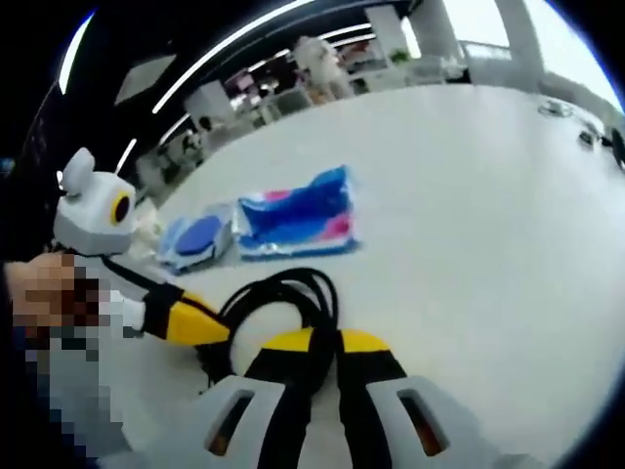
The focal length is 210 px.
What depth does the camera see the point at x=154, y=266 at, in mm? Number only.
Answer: 310
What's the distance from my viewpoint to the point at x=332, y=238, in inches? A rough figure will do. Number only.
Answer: 7
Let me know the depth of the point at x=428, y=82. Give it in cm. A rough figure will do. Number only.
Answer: 195
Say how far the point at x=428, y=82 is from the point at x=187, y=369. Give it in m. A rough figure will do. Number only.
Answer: 3.30
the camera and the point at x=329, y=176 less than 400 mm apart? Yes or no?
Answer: Yes.
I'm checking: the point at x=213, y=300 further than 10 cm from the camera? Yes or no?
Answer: Yes.
